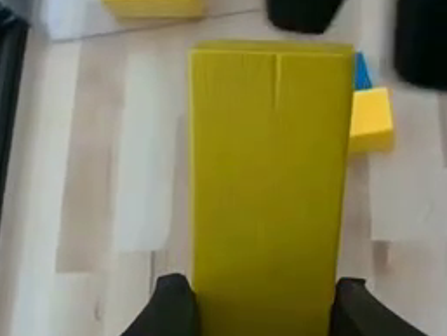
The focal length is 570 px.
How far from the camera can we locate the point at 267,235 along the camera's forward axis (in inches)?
3.53

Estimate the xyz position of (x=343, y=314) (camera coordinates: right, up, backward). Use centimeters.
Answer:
(1.9, -2.3, -8.8)

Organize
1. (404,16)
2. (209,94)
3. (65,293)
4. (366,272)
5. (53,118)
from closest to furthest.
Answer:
(404,16) < (209,94) < (366,272) < (65,293) < (53,118)

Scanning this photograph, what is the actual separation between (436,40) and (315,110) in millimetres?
25

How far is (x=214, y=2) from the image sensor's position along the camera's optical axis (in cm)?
43.3

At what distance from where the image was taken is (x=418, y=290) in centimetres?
32.6

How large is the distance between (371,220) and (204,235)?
27.3 cm

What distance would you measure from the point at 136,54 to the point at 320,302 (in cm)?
37.4

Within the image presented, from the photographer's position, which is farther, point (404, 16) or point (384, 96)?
point (384, 96)

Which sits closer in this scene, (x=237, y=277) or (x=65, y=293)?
(x=237, y=277)

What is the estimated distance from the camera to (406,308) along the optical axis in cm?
32.4

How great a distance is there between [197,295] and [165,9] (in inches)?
14.37

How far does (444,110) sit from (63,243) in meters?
0.27

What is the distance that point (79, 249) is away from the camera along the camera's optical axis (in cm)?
39.8

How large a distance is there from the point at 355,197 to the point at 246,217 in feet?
0.91

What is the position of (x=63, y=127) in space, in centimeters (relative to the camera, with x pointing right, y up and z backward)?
(-12.4, 3.0, -43.7)

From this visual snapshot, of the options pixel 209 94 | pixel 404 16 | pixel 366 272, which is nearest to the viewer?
pixel 404 16

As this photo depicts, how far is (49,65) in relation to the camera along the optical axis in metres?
0.46

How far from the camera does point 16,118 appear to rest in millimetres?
453

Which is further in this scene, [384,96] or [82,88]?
[82,88]

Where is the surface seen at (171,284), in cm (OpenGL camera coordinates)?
(-0.9, -2.1, -10.0)

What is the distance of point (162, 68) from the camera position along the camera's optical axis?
42.8cm

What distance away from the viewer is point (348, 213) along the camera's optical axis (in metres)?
0.35
